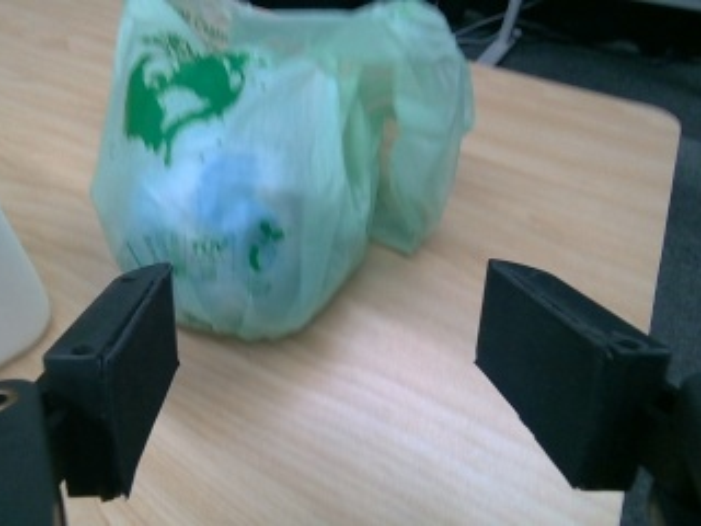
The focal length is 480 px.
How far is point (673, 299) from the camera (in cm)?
107.6
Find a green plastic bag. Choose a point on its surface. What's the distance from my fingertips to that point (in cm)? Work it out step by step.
Where the fingertips would meet: pixel (326, 290), depth: about 11.2 cm
Green plastic bag: pixel (263, 174), depth: about 21.1 cm
Ahead = object depth - fingertip depth = 21.1 - 11.2 = 9.9 cm
Right of the fingertips: about -2.0 cm
Down from the fingertips: about -4.6 cm
Straight-line distance = sqrt(ahead^2 + right^2 + down^2) = sqrt(9.9^2 + (-2.0)^2 + (-4.6)^2) = 11.1 cm
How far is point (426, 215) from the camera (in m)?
0.275
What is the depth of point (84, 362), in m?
0.065
